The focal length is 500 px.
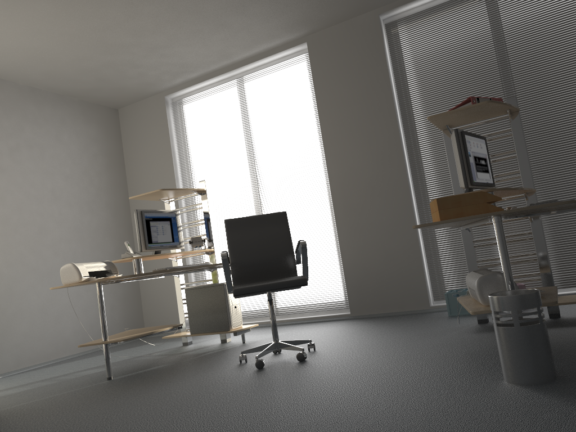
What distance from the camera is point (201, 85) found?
19.9 feet

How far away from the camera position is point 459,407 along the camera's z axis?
6.23ft

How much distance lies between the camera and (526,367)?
205 cm

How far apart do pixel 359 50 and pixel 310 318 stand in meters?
2.78

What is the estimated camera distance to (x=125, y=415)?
254cm

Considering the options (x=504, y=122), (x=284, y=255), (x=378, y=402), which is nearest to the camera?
(x=378, y=402)

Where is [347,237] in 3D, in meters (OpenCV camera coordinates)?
(0.60, 0.21, 5.04)

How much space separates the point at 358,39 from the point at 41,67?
10.6 feet

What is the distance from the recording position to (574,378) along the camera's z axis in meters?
2.04

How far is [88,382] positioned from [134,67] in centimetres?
334

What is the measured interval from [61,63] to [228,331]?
10.5 feet

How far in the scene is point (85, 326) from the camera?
555cm

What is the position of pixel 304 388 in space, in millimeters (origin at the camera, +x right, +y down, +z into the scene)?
(81, 878, 2533)

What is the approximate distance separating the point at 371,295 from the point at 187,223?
1.95 meters

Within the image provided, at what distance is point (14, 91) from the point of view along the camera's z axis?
5.31m

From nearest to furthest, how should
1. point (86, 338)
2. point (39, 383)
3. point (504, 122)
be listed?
1. point (39, 383)
2. point (504, 122)
3. point (86, 338)

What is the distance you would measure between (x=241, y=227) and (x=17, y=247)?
2.68 metres

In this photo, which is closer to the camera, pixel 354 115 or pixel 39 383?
pixel 39 383

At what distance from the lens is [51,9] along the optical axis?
4.11 meters

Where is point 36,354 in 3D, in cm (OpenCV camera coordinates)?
(-252, 138, 500)

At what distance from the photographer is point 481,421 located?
1726 millimetres

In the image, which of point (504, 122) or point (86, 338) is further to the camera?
point (86, 338)

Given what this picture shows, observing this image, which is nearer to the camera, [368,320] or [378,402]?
[378,402]
